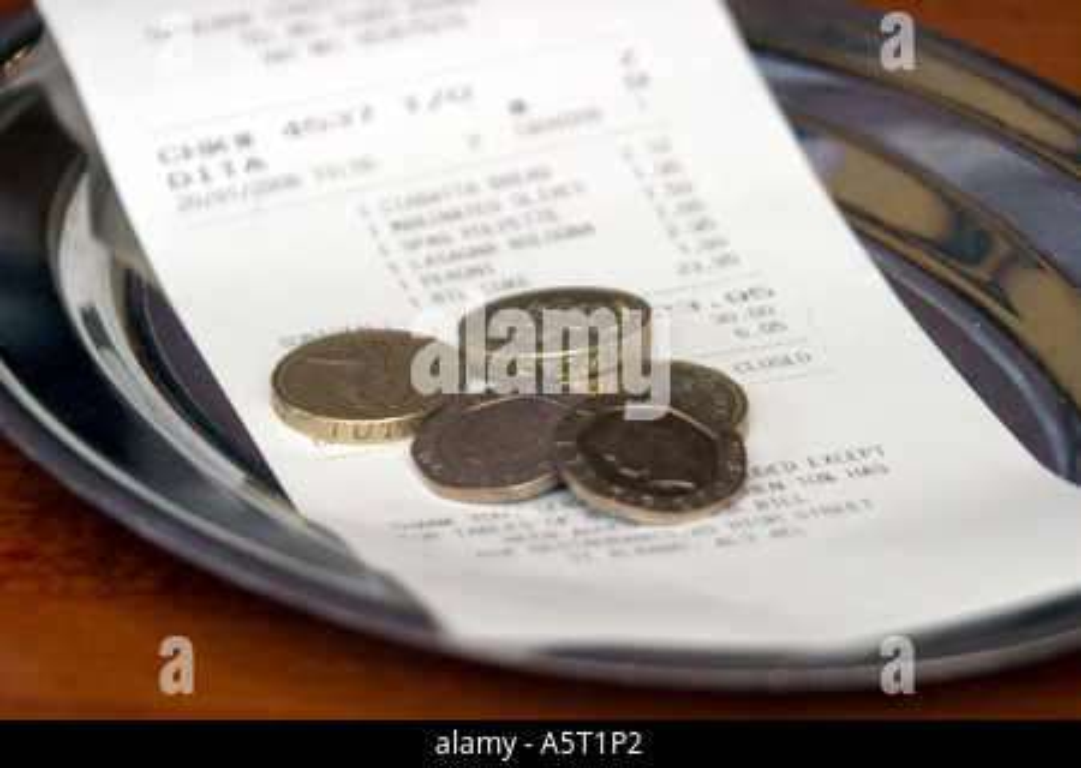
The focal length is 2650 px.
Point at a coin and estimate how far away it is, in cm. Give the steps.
Position in the image: (647, 462)
Edges: (553, 445), (743, 481)
Size in pixels = √((743 − 553)² + (481 − 445)²) = 193 px
Actual size ≈ 2.1 cm
Distance = focal length × actual size / size in pixels = 2650 × 2.1 / 193 = 28.8 cm
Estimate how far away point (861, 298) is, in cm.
33.1
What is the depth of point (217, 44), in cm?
36.2
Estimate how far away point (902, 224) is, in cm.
34.1
